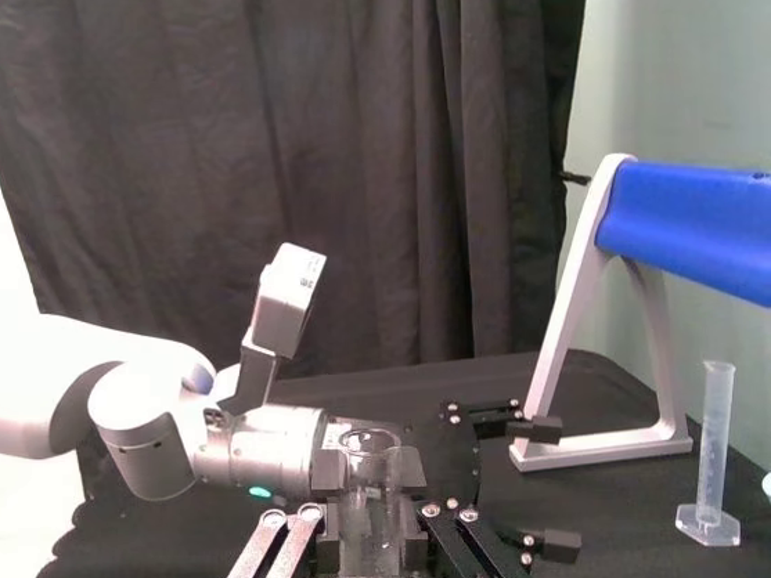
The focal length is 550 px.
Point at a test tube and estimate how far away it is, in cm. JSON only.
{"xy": [702, 520], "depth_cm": 40.4}
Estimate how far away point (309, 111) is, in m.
1.112
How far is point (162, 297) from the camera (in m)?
1.289
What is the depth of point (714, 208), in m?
0.327
